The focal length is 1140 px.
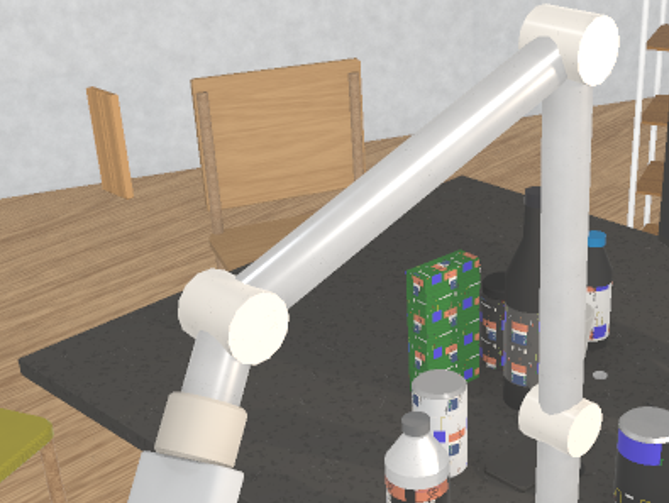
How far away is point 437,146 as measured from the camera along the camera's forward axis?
93.5 cm

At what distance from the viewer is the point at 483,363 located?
1.599 meters

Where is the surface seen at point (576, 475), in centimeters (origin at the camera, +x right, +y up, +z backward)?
(25.4, -23.5, -116.9)

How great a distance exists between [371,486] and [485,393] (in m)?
0.255

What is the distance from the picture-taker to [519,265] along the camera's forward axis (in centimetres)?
141.9

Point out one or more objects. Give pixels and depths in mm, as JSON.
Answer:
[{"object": "bottle", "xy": [417, 493], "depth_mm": 1189}, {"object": "can", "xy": [444, 412], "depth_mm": 1320}]

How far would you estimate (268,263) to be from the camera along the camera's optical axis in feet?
2.969

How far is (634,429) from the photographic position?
1.242 meters

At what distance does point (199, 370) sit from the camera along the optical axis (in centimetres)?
88.2

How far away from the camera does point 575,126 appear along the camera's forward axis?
3.271 feet

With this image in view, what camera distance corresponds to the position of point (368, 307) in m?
1.793

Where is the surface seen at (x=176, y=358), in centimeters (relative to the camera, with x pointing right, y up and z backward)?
(-22.7, -15.6, -168.1)
